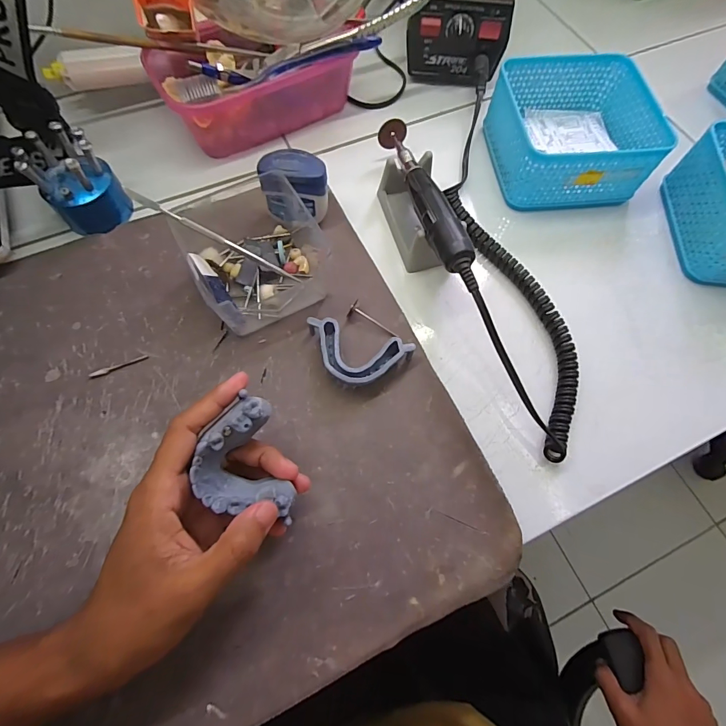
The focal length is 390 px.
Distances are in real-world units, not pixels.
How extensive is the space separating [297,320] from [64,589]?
23.7 cm

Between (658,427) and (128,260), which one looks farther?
(128,260)

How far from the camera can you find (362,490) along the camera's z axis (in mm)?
279

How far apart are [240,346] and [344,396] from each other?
95mm

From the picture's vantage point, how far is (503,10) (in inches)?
15.04

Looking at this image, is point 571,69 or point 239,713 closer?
point 239,713

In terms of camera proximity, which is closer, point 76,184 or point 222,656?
point 222,656

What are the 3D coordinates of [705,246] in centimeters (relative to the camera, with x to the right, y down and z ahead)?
(29.2, -9.9, 33.6)

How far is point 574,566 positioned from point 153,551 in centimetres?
108.3

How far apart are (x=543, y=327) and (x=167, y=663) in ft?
1.17

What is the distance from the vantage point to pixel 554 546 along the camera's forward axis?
1.00 meters

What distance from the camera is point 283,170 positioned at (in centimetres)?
31.3

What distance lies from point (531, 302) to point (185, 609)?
324 millimetres

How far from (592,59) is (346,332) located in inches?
14.37

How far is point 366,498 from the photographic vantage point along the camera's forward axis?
27.7cm

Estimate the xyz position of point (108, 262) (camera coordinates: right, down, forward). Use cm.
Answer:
(-22.2, -8.8, 34.5)

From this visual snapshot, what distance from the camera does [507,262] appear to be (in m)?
0.34

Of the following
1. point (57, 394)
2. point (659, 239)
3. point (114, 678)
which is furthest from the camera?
point (659, 239)

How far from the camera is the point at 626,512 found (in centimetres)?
101.7

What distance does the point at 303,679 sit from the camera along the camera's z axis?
0.24 metres

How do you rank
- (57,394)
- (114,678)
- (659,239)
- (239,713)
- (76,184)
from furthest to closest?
(659,239), (76,184), (57,394), (239,713), (114,678)

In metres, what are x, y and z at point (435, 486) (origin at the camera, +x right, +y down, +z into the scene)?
(0.051, 0.088, 0.281)

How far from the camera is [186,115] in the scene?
356 mm
